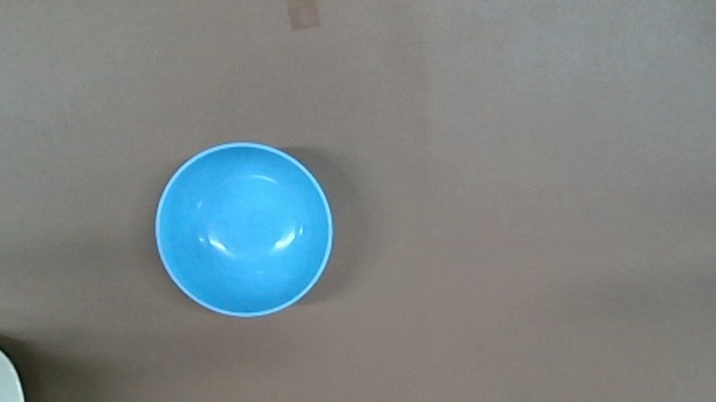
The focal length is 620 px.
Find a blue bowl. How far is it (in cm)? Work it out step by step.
Pixel: (244, 215)
Opposite edges: (181, 167), (307, 293)
Span in the image = √((307 − 181)² + (293 − 167)²) = 178 px
Real span ≈ 13.6 cm
Depth = focal length × real span ÷ span in the image = 620 × 13.6 ÷ 178 = 47.4 cm
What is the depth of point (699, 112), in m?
0.519
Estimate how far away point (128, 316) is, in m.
0.540
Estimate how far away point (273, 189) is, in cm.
51.0
